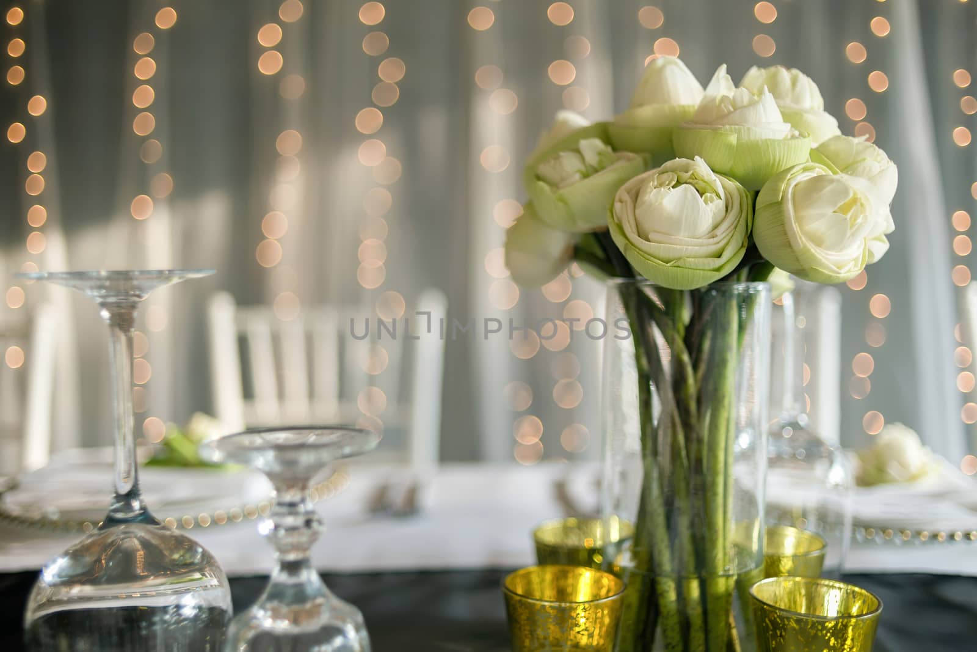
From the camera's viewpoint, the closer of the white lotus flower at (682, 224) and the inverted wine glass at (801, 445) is the white lotus flower.
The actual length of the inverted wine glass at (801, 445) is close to 17.5 centimeters.
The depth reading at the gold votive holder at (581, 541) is 73.2 centimeters.
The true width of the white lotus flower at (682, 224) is 6.6 centimeters.
